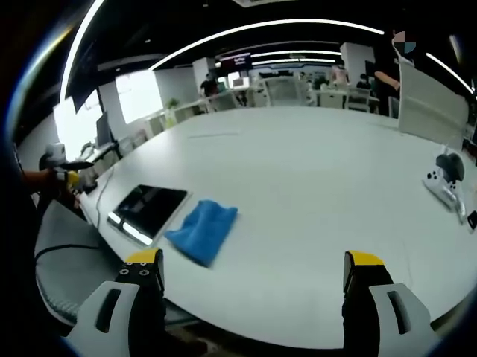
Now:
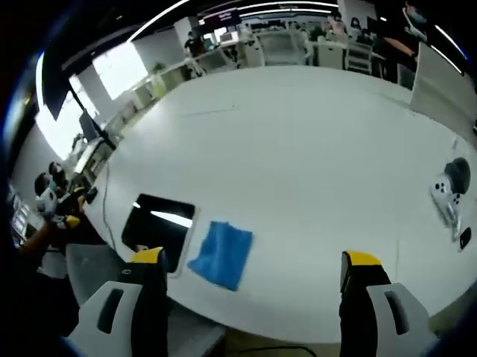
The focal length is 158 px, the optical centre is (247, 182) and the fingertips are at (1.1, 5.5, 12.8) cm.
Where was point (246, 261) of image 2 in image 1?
[227, 235]
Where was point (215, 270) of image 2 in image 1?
[191, 239]
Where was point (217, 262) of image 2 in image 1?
[195, 233]
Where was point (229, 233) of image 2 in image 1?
[214, 208]
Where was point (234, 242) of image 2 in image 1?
[217, 216]
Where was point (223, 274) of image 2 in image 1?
[199, 244]
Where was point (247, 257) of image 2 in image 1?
[229, 231]
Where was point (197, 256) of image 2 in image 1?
[177, 228]
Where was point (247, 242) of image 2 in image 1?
[231, 218]
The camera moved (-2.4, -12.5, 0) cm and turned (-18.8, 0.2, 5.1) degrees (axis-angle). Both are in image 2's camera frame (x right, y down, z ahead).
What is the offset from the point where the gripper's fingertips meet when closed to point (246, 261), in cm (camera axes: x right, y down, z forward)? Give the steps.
Match in image 1: (227, 235)
Lens distortion: too large to triangulate
Depth by eye ~ 24.1 cm
Right of the camera ~ -0.2 cm
Down from the camera ~ 13.4 cm
From the fingertips = (right, down, depth) - fingertips = (-0.2, 13.4, 24.1) - (1.1, 5.5, 12.8) = (-1.3, 7.9, 11.3) cm
Is that point where the fingertips would close? no
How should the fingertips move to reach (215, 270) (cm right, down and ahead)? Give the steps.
Match in image 1: (191, 239)
Lens distortion: too large to triangulate
Depth by eye ~ 22.1 cm
Right of the camera ~ -5.2 cm
Down from the camera ~ 14.2 cm
From the fingertips = (right, down, depth) - fingertips = (-5.2, 14.2, 22.1) - (1.1, 5.5, 12.8) = (-6.3, 8.7, 9.3) cm
Is that point where the fingertips would close? no
